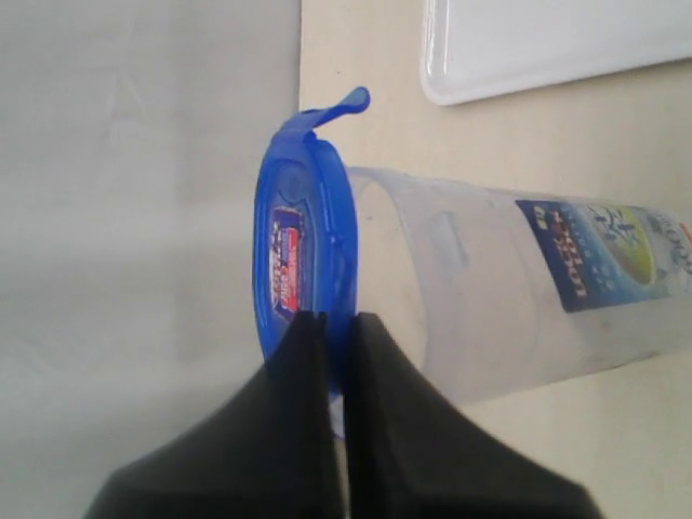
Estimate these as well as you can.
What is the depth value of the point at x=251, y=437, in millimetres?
67 millimetres from the camera.

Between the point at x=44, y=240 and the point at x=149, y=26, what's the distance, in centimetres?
I get 21.9 centimetres.

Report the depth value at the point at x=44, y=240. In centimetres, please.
The depth is 47.5 centimetres.

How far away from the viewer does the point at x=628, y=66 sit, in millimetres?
Close to 248 millimetres.

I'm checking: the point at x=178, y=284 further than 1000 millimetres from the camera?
No.

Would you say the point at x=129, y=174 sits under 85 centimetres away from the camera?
Yes.

